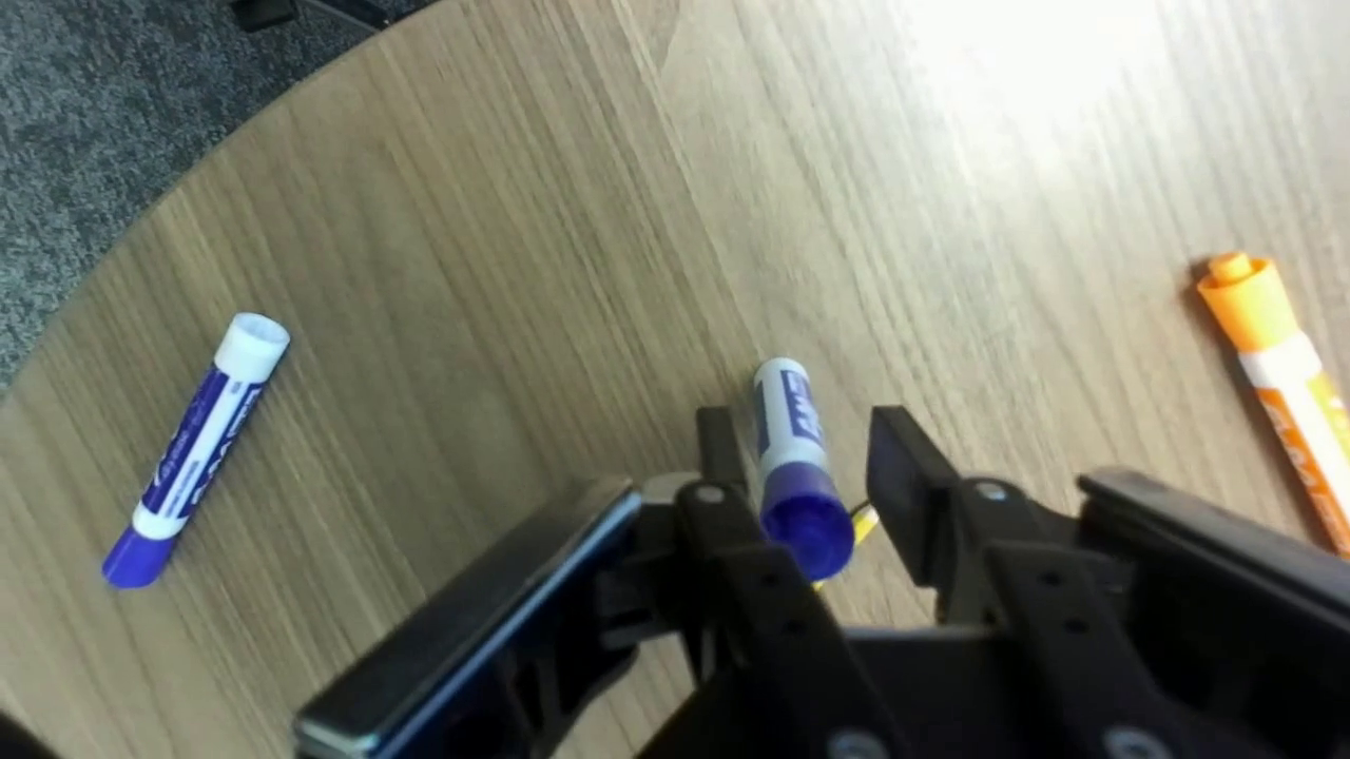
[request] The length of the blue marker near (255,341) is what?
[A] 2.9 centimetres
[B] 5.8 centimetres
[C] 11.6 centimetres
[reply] [C]
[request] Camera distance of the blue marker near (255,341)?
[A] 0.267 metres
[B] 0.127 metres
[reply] [A]
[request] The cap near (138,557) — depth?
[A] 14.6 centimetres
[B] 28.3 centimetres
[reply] [B]
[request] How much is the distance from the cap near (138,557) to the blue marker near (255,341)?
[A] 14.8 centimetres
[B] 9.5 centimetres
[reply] [B]
